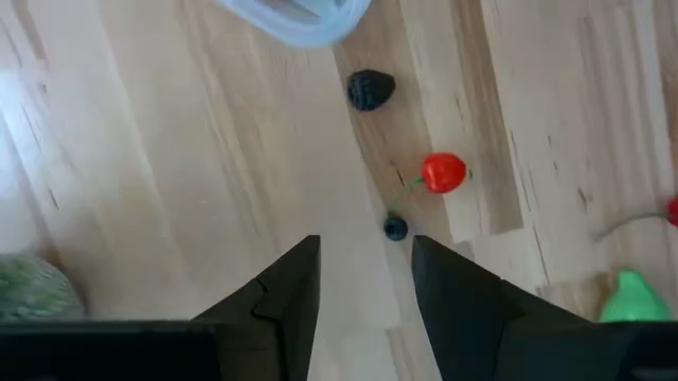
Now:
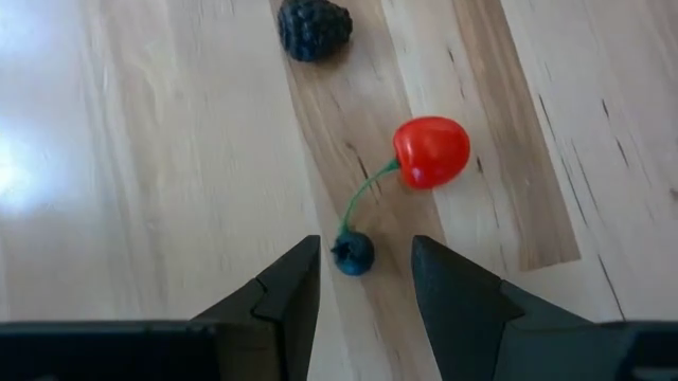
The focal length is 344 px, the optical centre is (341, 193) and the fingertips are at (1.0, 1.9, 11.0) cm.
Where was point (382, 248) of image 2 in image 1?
[411, 225]
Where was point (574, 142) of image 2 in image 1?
[529, 162]
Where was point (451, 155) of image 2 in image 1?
[455, 177]
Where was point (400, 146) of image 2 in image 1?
[425, 170]
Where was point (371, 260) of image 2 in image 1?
[405, 232]
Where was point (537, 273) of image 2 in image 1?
[498, 235]
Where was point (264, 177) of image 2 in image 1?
[337, 183]
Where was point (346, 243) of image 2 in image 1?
[390, 223]
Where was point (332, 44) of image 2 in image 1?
[383, 103]
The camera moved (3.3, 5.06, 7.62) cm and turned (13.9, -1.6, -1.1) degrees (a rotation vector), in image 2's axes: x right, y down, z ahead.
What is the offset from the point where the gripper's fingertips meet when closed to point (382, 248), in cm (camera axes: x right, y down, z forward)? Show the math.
Same point in image 1: (411, 225)
Lens distortion: small
With the camera's turn undone = (411, 225) rotated by (-13.9, 1.6, 1.1) degrees = (424, 315)
Shift in y = 315 - 248 = 67 px
Pixels from centre = 315 - 193 = 122 px
Depth = (focal length * move down - pixels from centre * move ahead) / shift = (344 * 5.06 - 122 * 7.62) / 67 = (1740.64 - 929.64) / 67 = 811 / 67 = 12.1 cm
Right of the camera = (x - centre x) * depth / focal length = (382 - 341) * 12.1 / 344 = 1.4 cm
Down from the camera = (y - centre y) * depth / focal length = (248 - 193) * 12.1 / 344 = 1.9 cm
Offset = (right, down, depth) - fingertips = (1.4, 1.9, 12.1) - (1.0, 1.9, 11.0) = (0.4, 0.0, 1.1) cm
Between the fingers? maybe
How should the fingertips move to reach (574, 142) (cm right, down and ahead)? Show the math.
Same point in image 1: (529, 162)
Lens distortion: small
With the camera's turn undone = (529, 162) rotated by (-13.9, 1.6, 1.1) degrees = (543, 250)
Shift in y = 250 - 142 = 108 px
Pixels from centre = 250 - 193 = 57 px
Depth = (focal length * move down - pixels from centre * move ahead) / shift = (344 * 5.06 - 57 * 7.62) / 108 = (1740.64 - 434.34) / 108 = 1306.3 / 108 = 12.1 cm
Right of the camera = (x - centre x) * depth / focal length = (574 - 341) * 12.1 / 344 = 8.2 cm
Down from the camera = (y - centre y) * depth / focal length = (142 - 193) * 12.1 / 344 = -1.8 cm
Offset = (right, down, depth) - fingertips = (8.2, -1.8, 12.1) - (1.0, 1.9, 11.0) = (7.2, -3.7, 1.1) cm
Between the fingers? no
